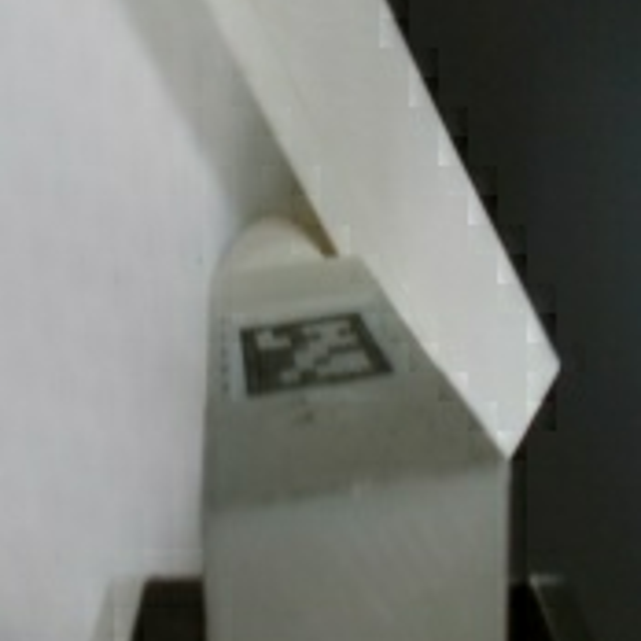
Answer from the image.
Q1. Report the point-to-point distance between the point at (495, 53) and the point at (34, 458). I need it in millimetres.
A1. 134 mm

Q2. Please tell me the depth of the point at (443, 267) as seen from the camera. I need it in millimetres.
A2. 130 mm

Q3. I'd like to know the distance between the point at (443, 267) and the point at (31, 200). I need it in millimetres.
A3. 99 mm

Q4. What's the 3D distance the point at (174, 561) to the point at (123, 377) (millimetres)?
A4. 32 mm

